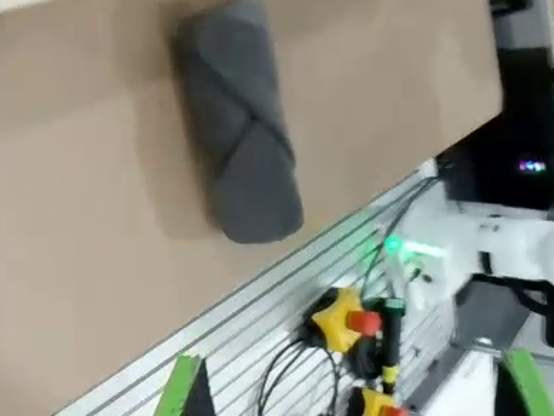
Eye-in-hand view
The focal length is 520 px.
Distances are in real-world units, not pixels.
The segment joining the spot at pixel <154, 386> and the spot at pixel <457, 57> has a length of 69 cm.
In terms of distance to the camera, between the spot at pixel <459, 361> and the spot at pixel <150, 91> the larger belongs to the spot at pixel <459, 361>.
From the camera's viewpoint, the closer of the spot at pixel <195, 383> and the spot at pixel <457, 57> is the spot at pixel <195, 383>.
